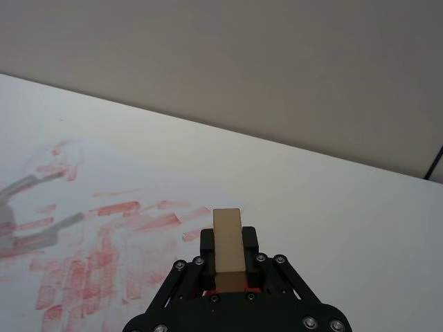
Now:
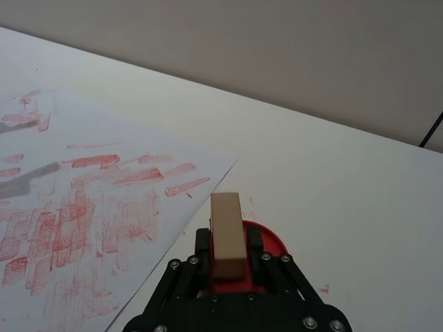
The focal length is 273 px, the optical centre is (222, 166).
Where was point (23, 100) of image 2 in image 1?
[53, 151]
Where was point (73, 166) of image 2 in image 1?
[99, 214]
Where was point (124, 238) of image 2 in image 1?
[147, 284]
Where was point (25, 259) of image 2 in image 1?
[60, 307]
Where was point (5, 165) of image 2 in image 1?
[39, 216]
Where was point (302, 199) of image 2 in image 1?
[311, 240]
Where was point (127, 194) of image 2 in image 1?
[148, 241]
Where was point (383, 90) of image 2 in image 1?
[385, 128]
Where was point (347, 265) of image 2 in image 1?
[357, 307]
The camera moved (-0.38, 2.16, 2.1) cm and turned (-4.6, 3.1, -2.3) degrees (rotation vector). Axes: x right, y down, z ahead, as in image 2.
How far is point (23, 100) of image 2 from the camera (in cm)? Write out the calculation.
Same point in image 1: (53, 151)
Lens distortion: small
Corrected for the turn = (53, 151) rotated by (4.6, -3.1, 2.3) degrees = (31, 121)
Parallax in y = 121 - 100 = 21 px
Pixels from centre = 121 - 166 = -45 px
Depth = (focal length * move down - pixels from centre * move ahead) / parallax = (273 * 2.16 - (-45) * 2.1) / 21 = (589.68 - (-94.5)) / 21 = 684.18 / 21 = 32.6 cm
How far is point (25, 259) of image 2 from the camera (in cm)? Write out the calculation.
Same point in image 1: (60, 307)
Lens distortion: small
Corrected for the turn = (60, 307) rotated by (4.6, -3.1, 2.3) degrees = (41, 278)
Parallax in y = 278 - 259 = 19 px
Pixels from centre = 278 - 166 = 112 px
Depth = (focal length * move down - pixels from centre * move ahead) / parallax = (273 * 2.16 - 112 * 2.1) / 19 = (589.68 - 235.2) / 19 = 354.48 / 19 = 18.7 cm
